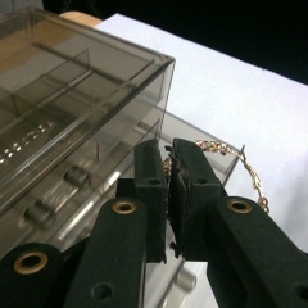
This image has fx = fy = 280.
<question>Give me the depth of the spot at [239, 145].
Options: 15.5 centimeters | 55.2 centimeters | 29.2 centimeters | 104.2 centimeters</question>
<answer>29.2 centimeters</answer>
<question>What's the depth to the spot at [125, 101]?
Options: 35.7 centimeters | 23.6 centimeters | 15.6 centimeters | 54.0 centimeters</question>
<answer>15.6 centimeters</answer>
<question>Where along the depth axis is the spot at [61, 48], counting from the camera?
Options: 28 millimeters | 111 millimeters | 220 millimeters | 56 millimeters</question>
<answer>220 millimeters</answer>
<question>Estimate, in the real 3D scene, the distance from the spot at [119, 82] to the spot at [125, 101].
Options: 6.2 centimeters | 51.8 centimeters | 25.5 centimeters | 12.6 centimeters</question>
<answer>6.2 centimeters</answer>
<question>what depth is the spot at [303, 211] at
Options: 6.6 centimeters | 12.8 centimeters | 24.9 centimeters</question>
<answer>24.9 centimeters</answer>
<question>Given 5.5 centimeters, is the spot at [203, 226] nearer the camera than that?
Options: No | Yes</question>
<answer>No</answer>
